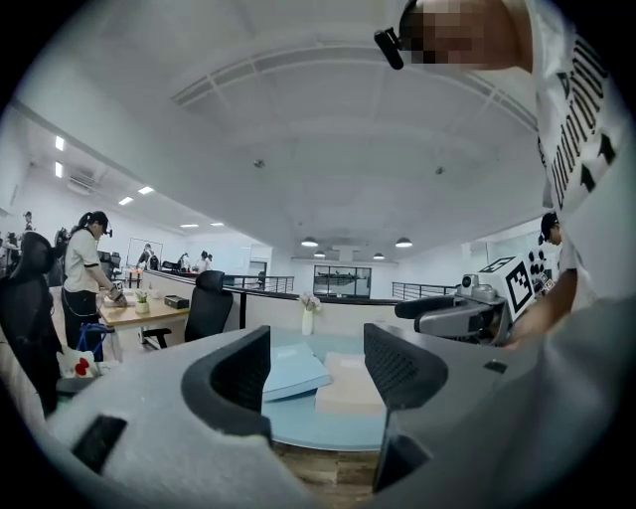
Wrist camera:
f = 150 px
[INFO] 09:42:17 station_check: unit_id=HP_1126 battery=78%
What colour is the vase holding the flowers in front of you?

The vase is white.

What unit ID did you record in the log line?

The unit ID in the log line is HP_1126.

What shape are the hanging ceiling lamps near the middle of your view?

Round and dome-like

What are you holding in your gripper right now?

Nothing, the gripper is open

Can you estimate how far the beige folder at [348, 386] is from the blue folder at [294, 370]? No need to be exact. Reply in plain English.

I'd say 194 mm.

